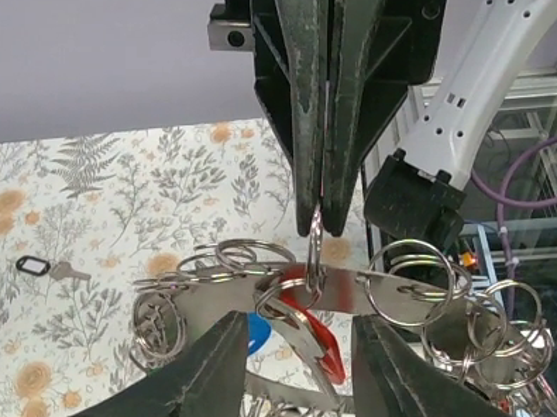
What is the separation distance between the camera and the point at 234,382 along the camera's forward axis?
129 mm

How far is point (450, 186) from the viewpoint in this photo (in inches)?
18.73

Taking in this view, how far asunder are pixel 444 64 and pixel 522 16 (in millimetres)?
338

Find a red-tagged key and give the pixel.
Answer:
(326, 341)

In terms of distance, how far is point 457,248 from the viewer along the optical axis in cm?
61.8

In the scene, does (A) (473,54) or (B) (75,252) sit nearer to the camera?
(A) (473,54)

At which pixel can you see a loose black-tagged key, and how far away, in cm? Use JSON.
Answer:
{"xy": [47, 266], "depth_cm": 67.8}

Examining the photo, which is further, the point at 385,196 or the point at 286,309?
the point at 385,196

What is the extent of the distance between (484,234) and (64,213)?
0.529 metres

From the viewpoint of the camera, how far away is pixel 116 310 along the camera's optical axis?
623 millimetres

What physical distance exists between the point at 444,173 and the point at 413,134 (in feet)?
0.155

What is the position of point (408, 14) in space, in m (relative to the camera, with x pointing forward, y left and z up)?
(0.173, -0.040, 0.060)

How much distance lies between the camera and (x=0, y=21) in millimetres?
752

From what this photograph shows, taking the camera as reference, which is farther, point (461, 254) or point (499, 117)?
point (499, 117)

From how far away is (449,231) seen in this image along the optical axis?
1.587 ft

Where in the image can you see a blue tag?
(260,333)

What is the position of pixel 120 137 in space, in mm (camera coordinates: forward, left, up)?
(813, 226, 101)

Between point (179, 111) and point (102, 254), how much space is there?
10.95 inches

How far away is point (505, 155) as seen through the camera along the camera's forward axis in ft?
2.297

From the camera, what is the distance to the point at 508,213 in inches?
24.66
